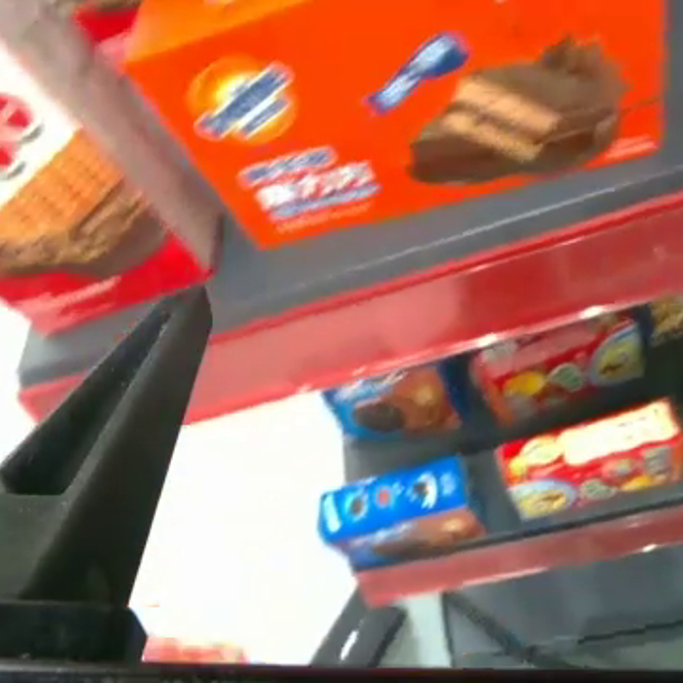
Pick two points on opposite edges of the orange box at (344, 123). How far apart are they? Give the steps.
Real span ≈ 15.7 cm
Edge pixels: (167, 123), (661, 123)
Span in the image = 661 − 167 = 494 px
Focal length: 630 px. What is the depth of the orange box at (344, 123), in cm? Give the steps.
Distance = focal length × real span ÷ span in the image = 630 × 15.7 ÷ 494 = 20.0 cm
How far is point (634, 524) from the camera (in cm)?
54.9
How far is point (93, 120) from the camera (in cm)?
20.2
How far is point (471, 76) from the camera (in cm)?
18.1
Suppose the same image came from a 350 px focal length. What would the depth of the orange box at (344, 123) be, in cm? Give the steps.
Distance = focal length × real span ÷ span in the image = 350 × 15.7 ÷ 494 = 11.1 cm
